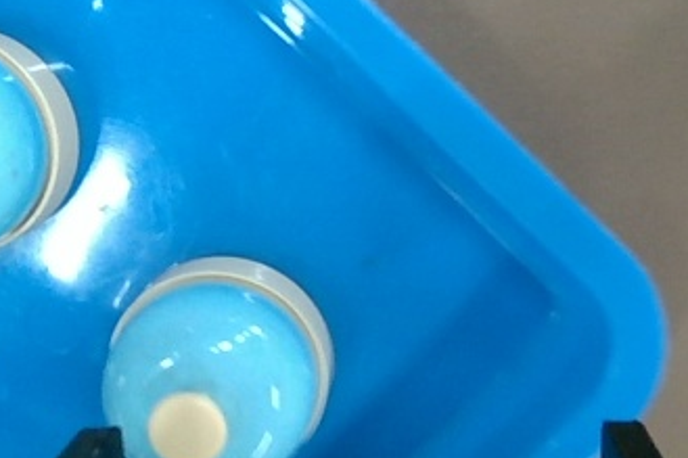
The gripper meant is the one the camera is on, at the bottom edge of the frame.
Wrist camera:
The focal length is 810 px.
(1) how much left or right till im lined up with the blue bell at (x=214, y=383)
(A) right by 40 millimeters
(B) left by 40 millimeters
Solution: B
(2) Teleop check — nudging the hand 70 millimeters forward, would it still be short of the blue bell at (x=214, y=383)?
(A) No
(B) Yes
Solution: A
